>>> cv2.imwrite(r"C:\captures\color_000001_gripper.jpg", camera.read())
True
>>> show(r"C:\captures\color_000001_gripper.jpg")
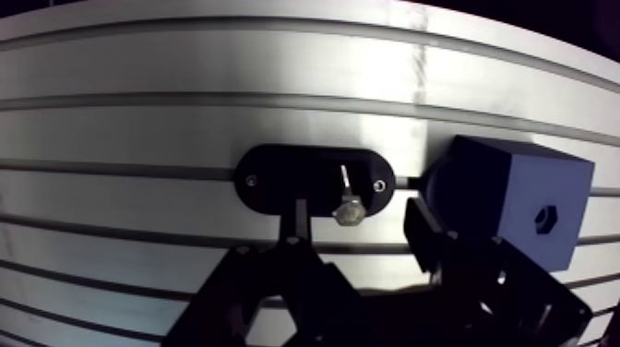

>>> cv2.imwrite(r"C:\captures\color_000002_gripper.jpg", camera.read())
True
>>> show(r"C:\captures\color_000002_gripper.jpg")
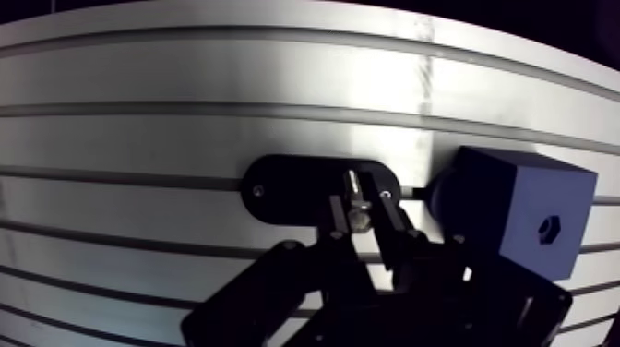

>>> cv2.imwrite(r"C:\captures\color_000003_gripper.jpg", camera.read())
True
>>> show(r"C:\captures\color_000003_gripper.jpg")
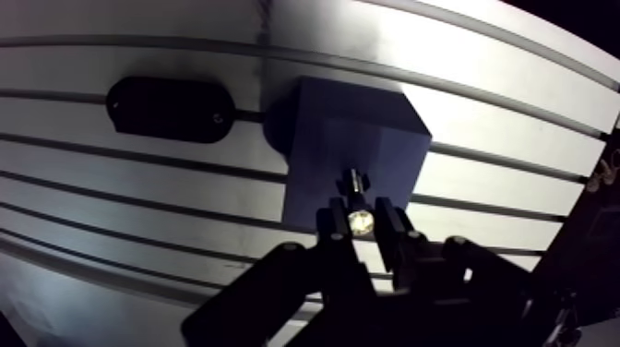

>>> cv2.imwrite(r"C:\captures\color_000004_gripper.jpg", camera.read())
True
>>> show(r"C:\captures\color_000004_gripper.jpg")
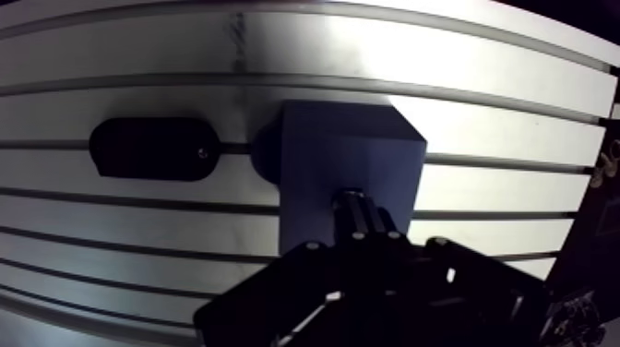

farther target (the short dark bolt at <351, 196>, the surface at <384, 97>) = the surface at <384, 97>
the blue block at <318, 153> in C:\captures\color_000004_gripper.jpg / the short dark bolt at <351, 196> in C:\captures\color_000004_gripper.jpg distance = 3 cm
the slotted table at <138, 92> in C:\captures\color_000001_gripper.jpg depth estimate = 22 cm
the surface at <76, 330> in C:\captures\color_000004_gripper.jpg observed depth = 33 cm
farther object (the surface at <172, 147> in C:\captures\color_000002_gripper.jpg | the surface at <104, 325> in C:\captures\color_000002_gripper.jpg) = the surface at <104, 325> in C:\captures\color_000002_gripper.jpg
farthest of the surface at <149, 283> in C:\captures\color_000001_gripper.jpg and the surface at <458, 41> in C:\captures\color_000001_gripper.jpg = the surface at <149, 283> in C:\captures\color_000001_gripper.jpg
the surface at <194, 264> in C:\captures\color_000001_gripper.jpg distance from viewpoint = 25 cm
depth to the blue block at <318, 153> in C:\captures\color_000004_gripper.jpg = 17 cm
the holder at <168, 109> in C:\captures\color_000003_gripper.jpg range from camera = 24 cm
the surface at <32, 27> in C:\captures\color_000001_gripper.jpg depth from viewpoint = 20 cm
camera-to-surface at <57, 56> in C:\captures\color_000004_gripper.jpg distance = 21 cm
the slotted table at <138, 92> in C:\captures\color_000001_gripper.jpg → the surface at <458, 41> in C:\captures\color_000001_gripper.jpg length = 22 cm
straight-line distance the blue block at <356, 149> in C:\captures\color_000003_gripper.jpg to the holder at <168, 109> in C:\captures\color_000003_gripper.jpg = 14 cm
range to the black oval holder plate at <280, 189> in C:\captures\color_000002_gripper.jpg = 22 cm
